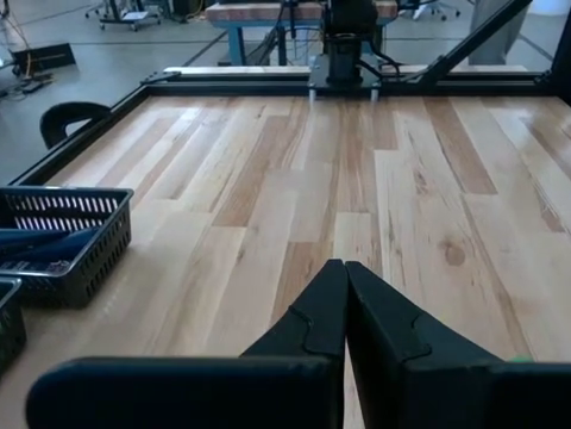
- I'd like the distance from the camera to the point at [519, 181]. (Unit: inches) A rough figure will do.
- roughly 17 in
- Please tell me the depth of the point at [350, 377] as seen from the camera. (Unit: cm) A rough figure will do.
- roughly 25 cm
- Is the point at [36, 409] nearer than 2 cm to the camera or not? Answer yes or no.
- no
